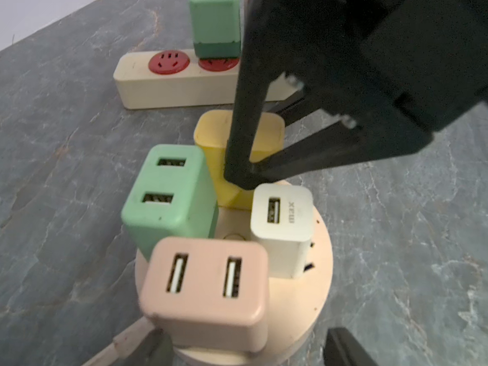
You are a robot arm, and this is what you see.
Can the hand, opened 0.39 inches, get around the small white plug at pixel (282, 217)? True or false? False.
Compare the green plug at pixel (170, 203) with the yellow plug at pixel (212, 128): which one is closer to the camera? The green plug.
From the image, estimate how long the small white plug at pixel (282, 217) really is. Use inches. 1.5 inches.
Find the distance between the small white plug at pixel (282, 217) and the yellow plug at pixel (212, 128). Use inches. 1.9 inches.
